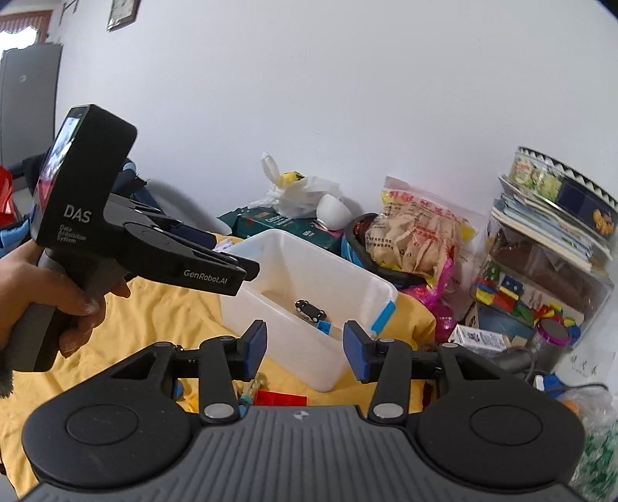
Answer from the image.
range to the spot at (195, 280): 15.6 cm
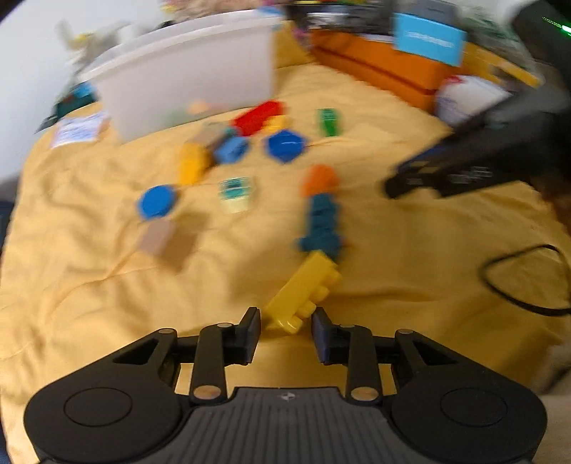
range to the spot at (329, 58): 42.1 cm
